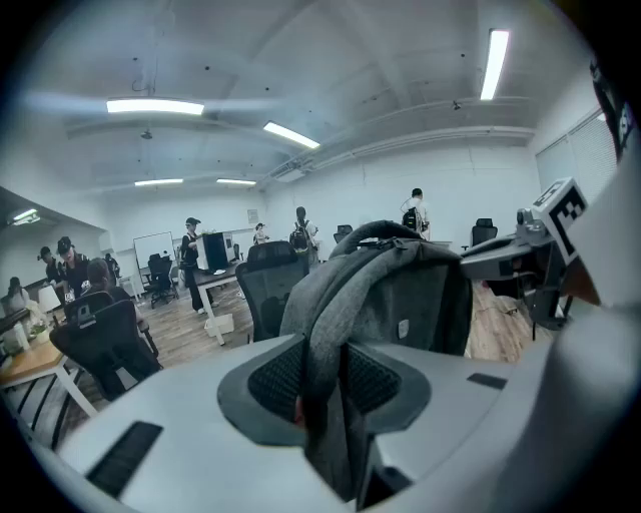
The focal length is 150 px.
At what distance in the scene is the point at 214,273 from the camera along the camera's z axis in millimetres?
1542

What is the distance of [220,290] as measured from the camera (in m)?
3.26

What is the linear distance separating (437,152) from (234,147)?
4774 millimetres

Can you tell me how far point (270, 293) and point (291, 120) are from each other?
3.53 m

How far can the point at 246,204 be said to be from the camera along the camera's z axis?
5.61m

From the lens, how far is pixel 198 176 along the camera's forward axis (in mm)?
3510

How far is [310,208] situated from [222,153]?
3057 mm

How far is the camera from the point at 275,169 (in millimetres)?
4048

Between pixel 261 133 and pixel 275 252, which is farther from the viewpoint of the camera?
pixel 261 133

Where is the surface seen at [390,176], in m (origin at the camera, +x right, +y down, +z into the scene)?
(1.584, -1.836, 3.017)

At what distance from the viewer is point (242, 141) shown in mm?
2986

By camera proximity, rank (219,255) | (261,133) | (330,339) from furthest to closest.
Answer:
(261,133) → (219,255) → (330,339)

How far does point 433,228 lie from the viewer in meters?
2.66

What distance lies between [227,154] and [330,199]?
3205 millimetres

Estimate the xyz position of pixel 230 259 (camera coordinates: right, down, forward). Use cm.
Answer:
(-130.8, 2.1, 202.9)

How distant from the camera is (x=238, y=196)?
5312 millimetres

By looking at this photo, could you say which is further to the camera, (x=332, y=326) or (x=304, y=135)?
(x=304, y=135)

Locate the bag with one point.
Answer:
(396, 292)
